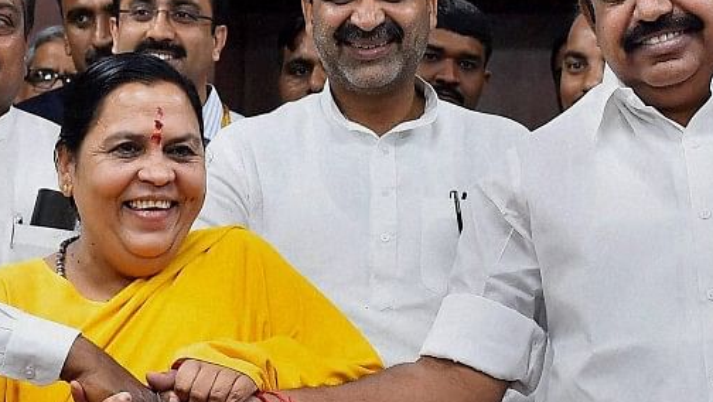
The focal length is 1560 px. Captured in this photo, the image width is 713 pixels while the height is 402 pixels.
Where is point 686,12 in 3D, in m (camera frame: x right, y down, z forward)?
(0.54, -0.31, 2.59)

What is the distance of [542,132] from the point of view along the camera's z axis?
8.91 feet

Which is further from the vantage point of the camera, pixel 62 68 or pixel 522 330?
pixel 62 68

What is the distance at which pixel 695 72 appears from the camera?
2.59 metres

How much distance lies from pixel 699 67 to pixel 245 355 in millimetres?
878

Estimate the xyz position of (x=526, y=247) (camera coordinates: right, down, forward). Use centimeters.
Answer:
(29, 8, 269)

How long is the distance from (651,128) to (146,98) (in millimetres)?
851

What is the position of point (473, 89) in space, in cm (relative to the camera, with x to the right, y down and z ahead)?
(33, -31, 441)

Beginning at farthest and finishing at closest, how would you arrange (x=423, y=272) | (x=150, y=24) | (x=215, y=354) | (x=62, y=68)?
(x=62, y=68) > (x=150, y=24) > (x=423, y=272) > (x=215, y=354)

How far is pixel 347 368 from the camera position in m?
2.59

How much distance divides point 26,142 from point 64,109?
94cm

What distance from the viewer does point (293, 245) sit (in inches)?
127

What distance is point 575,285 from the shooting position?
257cm

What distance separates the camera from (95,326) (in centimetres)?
254

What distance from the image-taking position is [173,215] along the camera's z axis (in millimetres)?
2615

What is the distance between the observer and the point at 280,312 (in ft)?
8.62

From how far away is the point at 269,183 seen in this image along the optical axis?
3268mm

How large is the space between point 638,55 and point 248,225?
3.28 feet

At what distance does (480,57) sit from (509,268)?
6.17 ft

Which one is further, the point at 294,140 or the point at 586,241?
the point at 294,140

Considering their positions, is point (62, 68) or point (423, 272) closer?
point (423, 272)

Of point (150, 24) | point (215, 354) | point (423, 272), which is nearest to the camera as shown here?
point (215, 354)

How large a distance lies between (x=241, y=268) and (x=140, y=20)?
1571mm
